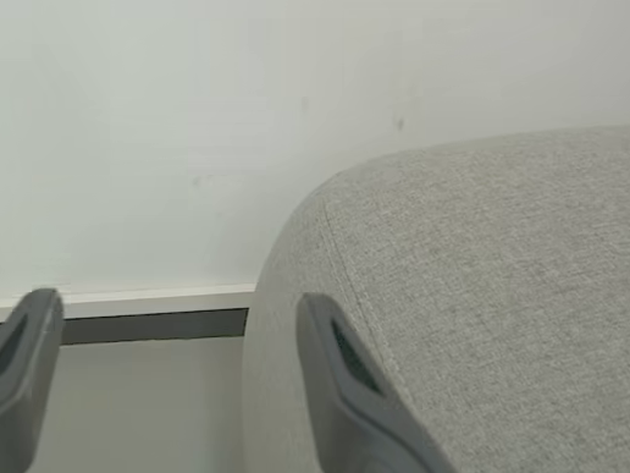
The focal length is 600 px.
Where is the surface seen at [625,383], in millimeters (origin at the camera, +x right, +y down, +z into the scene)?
(91, 44, 194)

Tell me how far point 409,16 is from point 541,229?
34.5 centimetres

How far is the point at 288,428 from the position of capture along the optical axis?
0.26m

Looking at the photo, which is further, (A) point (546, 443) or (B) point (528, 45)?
(B) point (528, 45)

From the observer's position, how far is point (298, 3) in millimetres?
527

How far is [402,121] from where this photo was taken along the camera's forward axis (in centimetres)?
60.7

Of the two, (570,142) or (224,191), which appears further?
(224,191)

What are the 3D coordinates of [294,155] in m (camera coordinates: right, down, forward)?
(-0.023, -0.080, 0.602)

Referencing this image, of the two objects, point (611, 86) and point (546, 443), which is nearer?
point (546, 443)

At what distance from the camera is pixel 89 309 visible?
63.9 cm

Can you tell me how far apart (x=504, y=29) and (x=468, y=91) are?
0.192 ft

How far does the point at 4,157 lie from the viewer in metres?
0.54

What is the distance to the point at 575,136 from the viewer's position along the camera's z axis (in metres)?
0.35

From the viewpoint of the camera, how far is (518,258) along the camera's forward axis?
25.1 centimetres

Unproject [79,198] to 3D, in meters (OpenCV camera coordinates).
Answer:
(-0.240, -0.040, 0.578)

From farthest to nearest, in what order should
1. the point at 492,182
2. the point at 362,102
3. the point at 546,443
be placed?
the point at 362,102 → the point at 492,182 → the point at 546,443

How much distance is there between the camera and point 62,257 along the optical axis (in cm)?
61.1

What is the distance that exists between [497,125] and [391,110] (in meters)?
0.11

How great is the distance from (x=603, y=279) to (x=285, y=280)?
0.15m

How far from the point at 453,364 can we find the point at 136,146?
1.420ft

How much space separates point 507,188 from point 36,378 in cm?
25.2

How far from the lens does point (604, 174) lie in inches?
11.78

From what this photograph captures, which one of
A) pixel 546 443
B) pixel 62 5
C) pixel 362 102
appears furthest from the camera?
pixel 362 102
